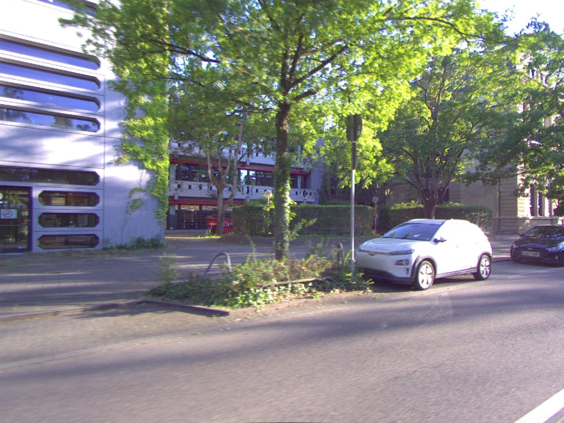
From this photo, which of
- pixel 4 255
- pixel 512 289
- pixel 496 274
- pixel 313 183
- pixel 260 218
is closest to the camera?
pixel 512 289

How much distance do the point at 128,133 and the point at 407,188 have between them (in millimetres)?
41397

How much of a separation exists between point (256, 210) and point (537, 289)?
48.2 feet

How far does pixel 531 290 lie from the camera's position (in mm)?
7356

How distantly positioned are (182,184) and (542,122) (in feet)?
105

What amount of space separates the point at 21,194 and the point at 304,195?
35767 mm

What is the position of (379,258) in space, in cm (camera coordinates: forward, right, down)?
(783, 222, 103)

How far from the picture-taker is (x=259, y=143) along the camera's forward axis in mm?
31738

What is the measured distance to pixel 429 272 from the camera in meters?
8.02

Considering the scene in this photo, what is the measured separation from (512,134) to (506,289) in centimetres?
1168

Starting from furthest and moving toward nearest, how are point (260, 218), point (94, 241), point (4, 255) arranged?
1. point (260, 218)
2. point (94, 241)
3. point (4, 255)

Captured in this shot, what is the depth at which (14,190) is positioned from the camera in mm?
12104

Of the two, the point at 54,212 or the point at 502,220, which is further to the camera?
the point at 502,220

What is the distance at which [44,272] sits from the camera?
9363mm

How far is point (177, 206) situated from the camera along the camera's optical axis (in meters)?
37.6

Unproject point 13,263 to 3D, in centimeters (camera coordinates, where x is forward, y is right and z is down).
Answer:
(1016, -776, 145)

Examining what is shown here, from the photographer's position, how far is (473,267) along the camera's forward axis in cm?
903

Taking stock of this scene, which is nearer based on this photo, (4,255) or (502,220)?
(4,255)

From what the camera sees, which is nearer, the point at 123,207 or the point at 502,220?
the point at 123,207

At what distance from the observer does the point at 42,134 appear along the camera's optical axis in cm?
1232

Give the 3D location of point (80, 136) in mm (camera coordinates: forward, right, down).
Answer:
(12932, -7409, -2668)

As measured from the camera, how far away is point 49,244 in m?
12.7

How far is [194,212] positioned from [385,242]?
34.3 meters
